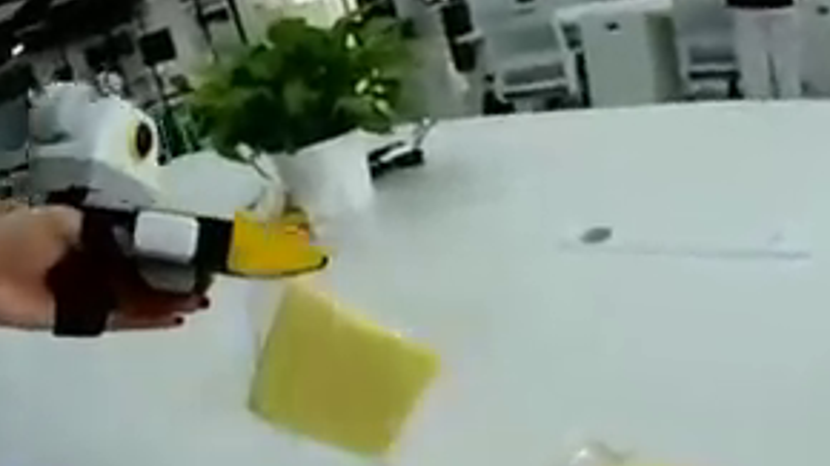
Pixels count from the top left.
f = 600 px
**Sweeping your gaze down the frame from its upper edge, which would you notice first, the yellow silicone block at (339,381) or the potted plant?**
the potted plant

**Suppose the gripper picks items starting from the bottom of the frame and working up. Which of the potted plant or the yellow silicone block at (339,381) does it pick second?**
the potted plant

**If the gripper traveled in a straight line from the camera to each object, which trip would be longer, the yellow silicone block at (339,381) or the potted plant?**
the potted plant

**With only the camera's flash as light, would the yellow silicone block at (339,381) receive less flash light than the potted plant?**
no

